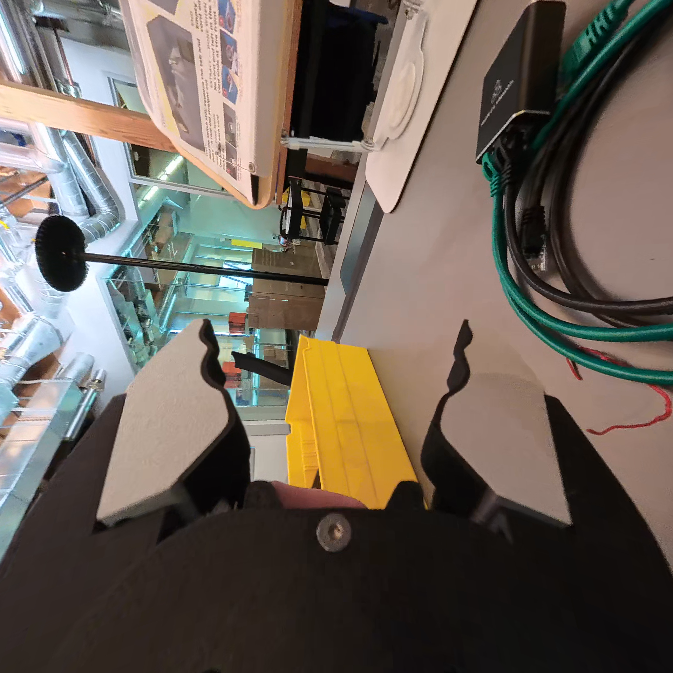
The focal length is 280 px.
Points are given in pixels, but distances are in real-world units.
Question: Let me check the distance from the point at (319, 84) to the point at (46, 463).
Answer: The distance is about 3.94 m.

Question: Quick one: depth of the point at (4, 23)?
Answer: I'd estimate 1.78 m.

Question: Find the real distance, not the image one, between the point at (35, 213) and the point at (4, 23).
Answer: Straight line: 2.16 m.

Question: how far is the point at (618, 64) from the point at (185, 655) in real life
Answer: About 0.25 m apart.

Question: Is it the point at (319, 84) or the point at (46, 463) that's closer to the camera?
Answer: Should be the point at (319, 84).

Question: Is it the point at (35, 213) or the point at (618, 64) that's closer to the camera?
Answer: Should be the point at (618, 64).

Question: If I'm looking through this camera, how far away is the point at (185, 655)?
Answer: That's 0.04 m.

